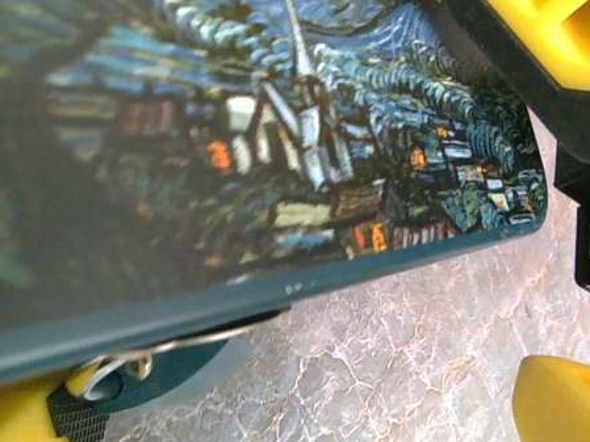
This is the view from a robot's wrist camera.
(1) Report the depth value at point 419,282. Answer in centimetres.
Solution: Approx. 20.1 cm.
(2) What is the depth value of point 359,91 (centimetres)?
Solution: Approx. 6.5 cm.
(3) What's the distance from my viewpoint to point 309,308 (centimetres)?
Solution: Approx. 15.7 cm.
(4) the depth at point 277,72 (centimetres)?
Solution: Approx. 5.6 cm.
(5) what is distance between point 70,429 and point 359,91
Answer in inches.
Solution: Approx. 2.7 in.
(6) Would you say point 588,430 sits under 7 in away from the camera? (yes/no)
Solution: Yes.
